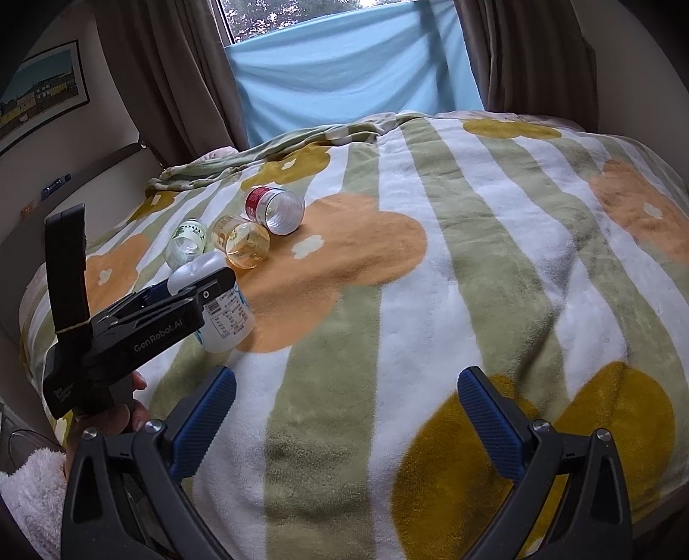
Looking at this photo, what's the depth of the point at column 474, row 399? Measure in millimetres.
95
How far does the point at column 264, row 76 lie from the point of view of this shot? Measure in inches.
33.6
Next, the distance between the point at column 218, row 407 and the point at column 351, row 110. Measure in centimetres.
121.4
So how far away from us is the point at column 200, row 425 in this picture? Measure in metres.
0.075
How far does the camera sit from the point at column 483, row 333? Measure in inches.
6.1
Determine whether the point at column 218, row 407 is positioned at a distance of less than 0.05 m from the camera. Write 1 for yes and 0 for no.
0
